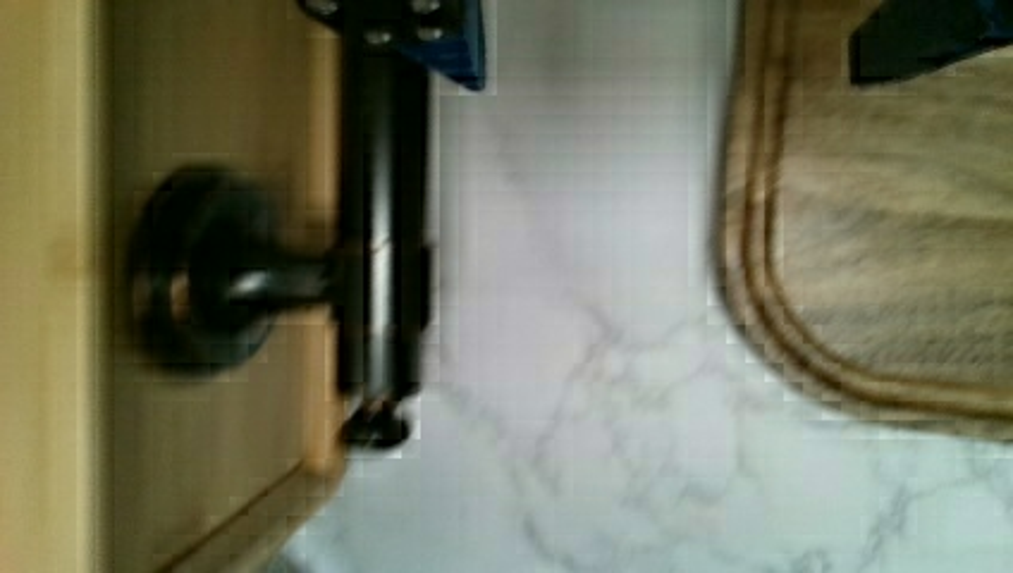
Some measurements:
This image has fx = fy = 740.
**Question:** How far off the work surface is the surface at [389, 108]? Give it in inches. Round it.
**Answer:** It's 3 inches up.

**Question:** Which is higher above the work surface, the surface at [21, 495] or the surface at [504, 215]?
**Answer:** The surface at [21, 495] is higher.

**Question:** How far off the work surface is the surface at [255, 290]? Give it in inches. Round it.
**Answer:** Its height is 4 inches.

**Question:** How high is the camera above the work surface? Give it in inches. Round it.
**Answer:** It's 10 inches up.

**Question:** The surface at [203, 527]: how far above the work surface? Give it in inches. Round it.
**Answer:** It's 3 inches up.

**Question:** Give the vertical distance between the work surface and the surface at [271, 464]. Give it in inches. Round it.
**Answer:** Its height is 2 inches.

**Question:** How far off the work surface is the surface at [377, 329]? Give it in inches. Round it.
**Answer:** It's 4 inches up.

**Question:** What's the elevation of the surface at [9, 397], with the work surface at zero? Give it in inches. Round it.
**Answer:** Its height is 5 inches.

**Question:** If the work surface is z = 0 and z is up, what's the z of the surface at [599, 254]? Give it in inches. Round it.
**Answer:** Its height is 0 inches.

